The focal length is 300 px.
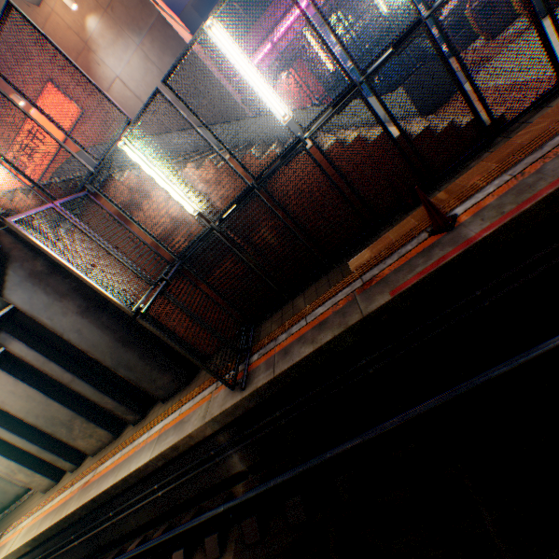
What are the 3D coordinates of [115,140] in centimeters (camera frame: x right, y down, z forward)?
(-316, -267, 567)

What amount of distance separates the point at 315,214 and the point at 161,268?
155 inches

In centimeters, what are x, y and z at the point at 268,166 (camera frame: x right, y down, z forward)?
(-23, -223, 589)

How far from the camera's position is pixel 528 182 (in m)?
4.33

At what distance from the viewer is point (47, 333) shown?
8.03m

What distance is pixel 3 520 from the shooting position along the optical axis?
13018 millimetres

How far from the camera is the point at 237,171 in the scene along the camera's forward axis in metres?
5.91

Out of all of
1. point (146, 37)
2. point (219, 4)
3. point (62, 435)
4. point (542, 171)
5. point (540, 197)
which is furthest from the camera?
point (146, 37)

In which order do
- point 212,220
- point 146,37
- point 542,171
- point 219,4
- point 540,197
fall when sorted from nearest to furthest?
1. point 540,197
2. point 542,171
3. point 219,4
4. point 212,220
5. point 146,37

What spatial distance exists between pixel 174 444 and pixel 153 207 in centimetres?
529

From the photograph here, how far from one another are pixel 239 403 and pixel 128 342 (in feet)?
12.0

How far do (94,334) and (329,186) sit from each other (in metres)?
6.79

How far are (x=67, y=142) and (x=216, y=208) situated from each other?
40.4 feet

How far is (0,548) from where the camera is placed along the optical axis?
10471 millimetres

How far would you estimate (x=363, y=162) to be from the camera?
5817 mm

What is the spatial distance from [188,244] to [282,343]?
3.03m

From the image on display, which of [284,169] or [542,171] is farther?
[284,169]

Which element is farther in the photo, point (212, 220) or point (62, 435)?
point (62, 435)

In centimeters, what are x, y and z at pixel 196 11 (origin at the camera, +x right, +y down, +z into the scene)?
(-884, -2843, 3146)

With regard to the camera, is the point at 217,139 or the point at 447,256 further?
the point at 217,139

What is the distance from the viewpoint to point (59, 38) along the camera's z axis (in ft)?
39.0

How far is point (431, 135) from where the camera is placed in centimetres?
558

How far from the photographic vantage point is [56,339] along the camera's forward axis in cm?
812
